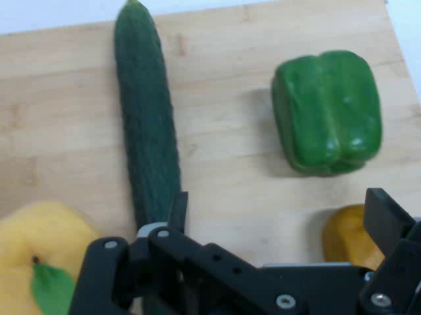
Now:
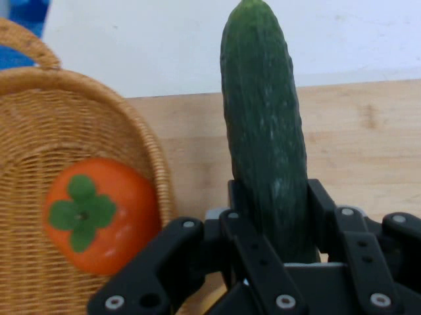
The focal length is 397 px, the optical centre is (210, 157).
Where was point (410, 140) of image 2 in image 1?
[218, 63]
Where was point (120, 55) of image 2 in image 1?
out of view
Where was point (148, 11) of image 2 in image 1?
out of view
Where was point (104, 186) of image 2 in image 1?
out of view
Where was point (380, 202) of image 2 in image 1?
[192, 122]
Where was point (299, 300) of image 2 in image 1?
on the gripper
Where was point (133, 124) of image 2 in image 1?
out of view
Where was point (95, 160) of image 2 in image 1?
out of view
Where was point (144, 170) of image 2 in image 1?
out of view
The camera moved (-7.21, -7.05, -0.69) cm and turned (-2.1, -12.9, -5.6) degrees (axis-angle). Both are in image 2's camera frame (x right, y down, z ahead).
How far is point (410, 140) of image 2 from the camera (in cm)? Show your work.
In image 1: (218, 63)
Lens distortion: small
With the camera's turn undone = (218, 63) rotated by (2.1, 12.9, 5.6) degrees = (320, 50)
Parallax in x = 320 - 410 = -90 px
Pixels from centre = 320 - 210 = 110 px
Depth = (focal length × move right - pixels from centre × move ahead) / parallax = (397 × (-7.21) - 110 × (-0.69)) / (-90) = (-2862.37 - (-75.9)) / (-90) = -2786.47 / (-90) = 31.0 cm
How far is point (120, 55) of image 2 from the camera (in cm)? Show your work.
In image 1: out of view, so can't triangulate
Estimated depth ≈ 40.9 cm
